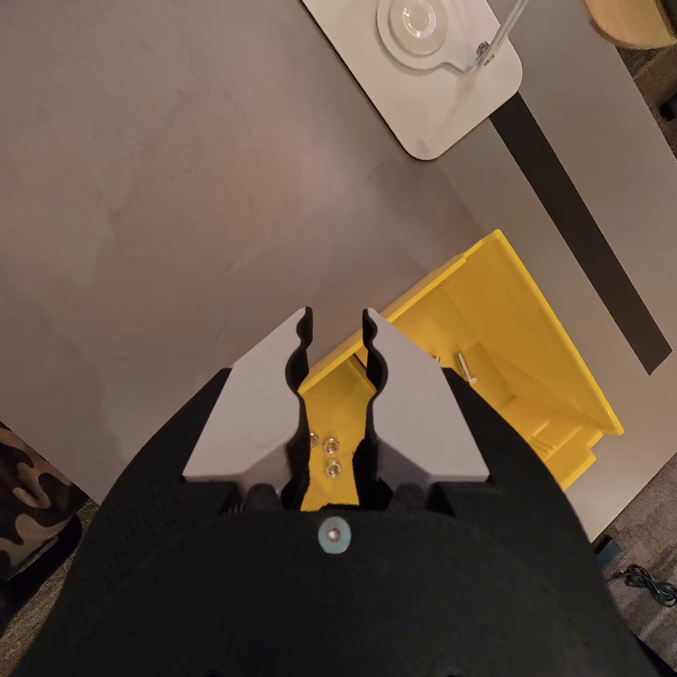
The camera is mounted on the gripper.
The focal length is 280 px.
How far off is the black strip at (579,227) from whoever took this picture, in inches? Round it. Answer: 14 in
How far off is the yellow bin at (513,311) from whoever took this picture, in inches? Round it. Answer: 10 in
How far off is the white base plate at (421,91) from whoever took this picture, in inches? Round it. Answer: 12 in
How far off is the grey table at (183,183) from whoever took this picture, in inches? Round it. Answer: 11 in
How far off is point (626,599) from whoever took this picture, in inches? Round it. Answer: 51 in
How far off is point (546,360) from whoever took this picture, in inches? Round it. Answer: 10 in
